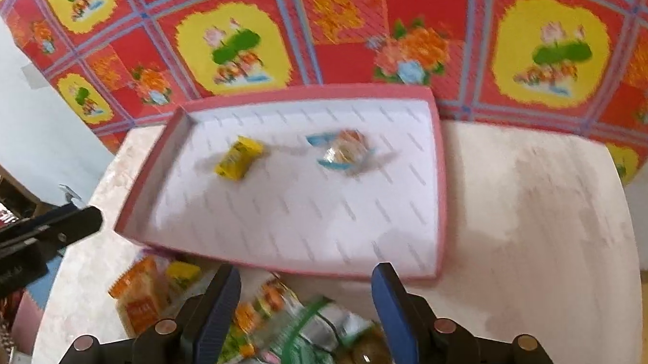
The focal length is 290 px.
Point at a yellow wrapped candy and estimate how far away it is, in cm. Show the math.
Pixel: (239, 157)
Edge pixels: (222, 177), (256, 140)
Size in pixels = √((256 - 222)² + (177 - 140)²) = 50 px
Real size ≈ 4.8 cm
Depth = focal length · real size / size in pixels = 290 · 4.8 / 50 = 27.8 cm
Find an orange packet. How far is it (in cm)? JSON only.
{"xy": [139, 297], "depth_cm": 18.6}
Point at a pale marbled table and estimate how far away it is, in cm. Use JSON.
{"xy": [536, 245], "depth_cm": 16.9}
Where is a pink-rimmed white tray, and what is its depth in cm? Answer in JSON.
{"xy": [441, 207], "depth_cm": 18.4}
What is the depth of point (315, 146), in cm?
27.1
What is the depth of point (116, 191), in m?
0.317
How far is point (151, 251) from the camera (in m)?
0.234
